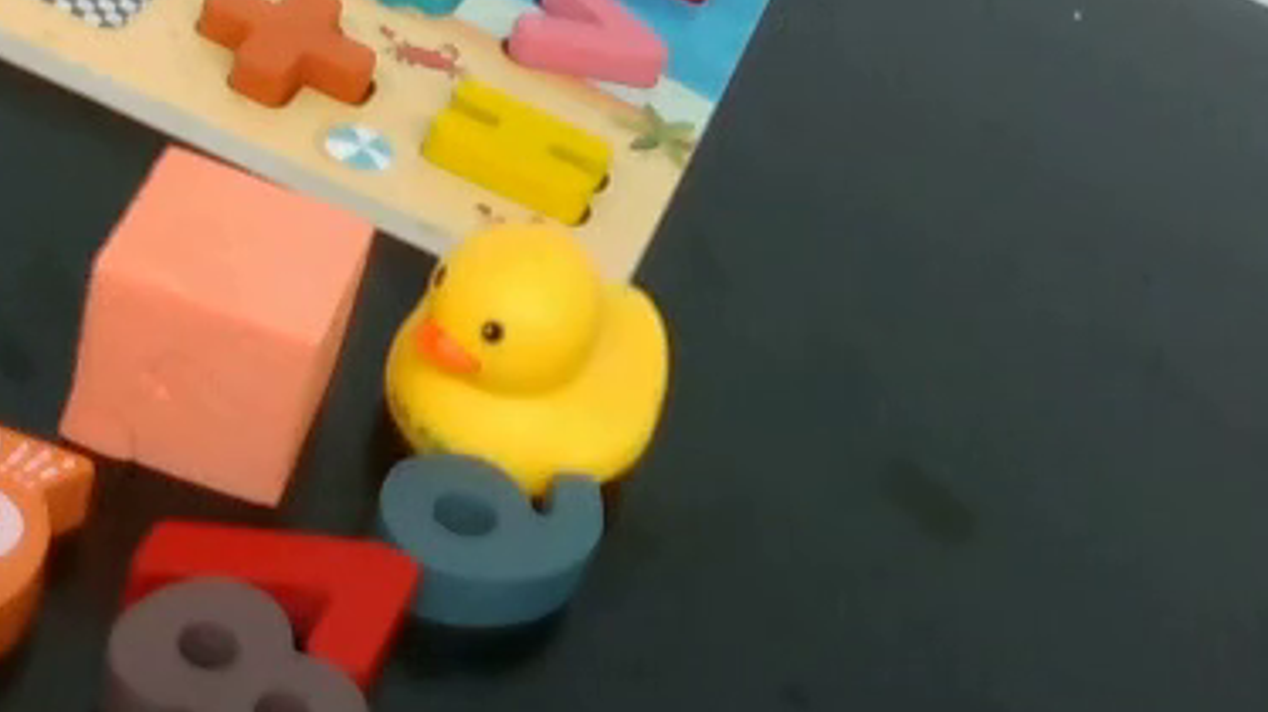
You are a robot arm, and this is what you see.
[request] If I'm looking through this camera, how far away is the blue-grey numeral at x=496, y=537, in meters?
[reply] 0.328 meters
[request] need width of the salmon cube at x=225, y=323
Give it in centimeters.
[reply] 3.8 centimeters
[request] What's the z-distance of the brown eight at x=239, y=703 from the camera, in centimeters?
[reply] 28.7 centimeters
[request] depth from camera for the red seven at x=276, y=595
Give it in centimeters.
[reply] 30.6 centimeters
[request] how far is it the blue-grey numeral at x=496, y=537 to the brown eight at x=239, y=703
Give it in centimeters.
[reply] 5.7 centimeters
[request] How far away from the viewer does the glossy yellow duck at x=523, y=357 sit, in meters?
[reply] 0.333 meters
